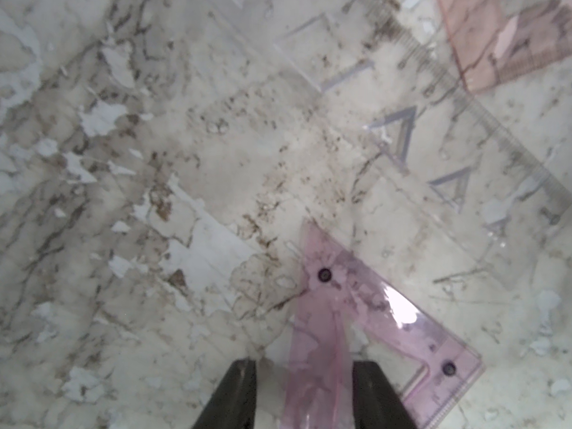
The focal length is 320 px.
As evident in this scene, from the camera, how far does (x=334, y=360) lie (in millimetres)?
100

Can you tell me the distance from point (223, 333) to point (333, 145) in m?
0.06

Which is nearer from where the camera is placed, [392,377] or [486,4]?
[486,4]

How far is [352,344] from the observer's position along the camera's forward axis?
3.89 inches

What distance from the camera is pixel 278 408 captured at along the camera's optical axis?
10.4cm

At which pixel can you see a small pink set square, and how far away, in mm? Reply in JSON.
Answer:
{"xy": [363, 313], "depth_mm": 97}

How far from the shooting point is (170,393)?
10.5 cm

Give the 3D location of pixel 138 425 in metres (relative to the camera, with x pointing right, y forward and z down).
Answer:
(-0.047, 0.107, 0.063)

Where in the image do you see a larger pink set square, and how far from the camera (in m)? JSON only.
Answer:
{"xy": [530, 5], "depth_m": 0.079}

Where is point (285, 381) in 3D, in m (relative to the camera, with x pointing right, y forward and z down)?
(0.000, 0.102, 0.049)

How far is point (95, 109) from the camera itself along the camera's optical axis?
0.295ft

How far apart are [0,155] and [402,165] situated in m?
0.12

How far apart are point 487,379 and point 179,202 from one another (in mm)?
107

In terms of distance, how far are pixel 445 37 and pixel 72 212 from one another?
115mm

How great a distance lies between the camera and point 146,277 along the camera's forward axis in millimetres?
98

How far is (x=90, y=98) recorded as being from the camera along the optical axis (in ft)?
0.29

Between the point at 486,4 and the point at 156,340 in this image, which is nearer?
the point at 486,4

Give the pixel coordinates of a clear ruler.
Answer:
(408,103)

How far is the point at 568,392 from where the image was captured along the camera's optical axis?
99 millimetres
